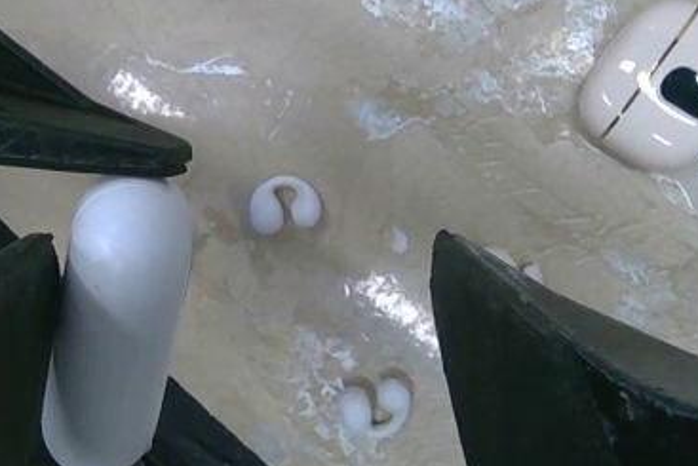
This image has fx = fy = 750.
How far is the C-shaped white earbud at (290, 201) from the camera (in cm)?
28.5
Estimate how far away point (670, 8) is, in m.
0.239
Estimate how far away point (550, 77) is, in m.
0.270
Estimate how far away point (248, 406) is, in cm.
31.0
